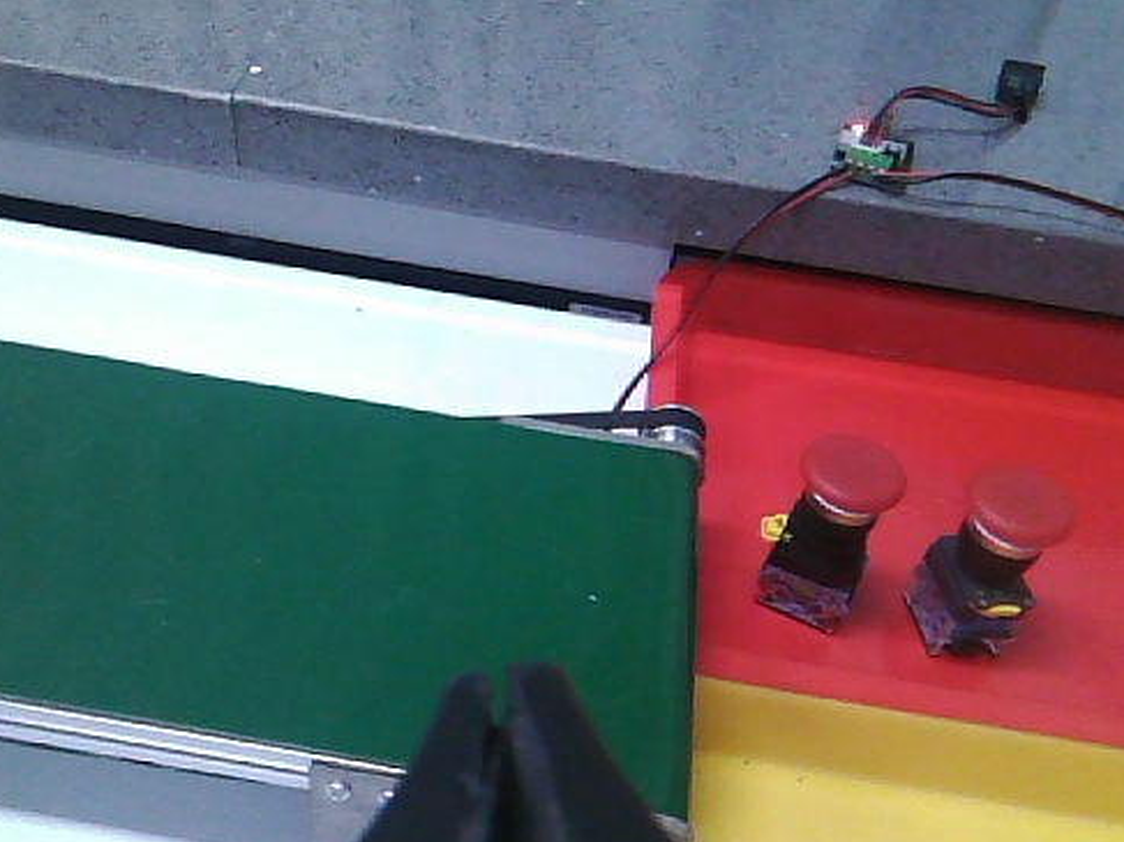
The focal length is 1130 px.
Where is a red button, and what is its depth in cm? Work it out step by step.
Pixel: (852, 471)
Endpoints: (805, 450), (900, 497)
Apparent span = sqrt((900 - 805)^2 + (497 - 450)^2) = 106 px
Actual span ≈ 3.7 cm
Distance = focal length * actual span / apparent span = 1130 * 3.7 / 106 = 39.4 cm
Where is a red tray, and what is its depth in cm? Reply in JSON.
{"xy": [790, 356], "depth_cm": 58.2}
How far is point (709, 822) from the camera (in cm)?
39.7
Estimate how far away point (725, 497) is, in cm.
51.0
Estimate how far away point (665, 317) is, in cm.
55.4
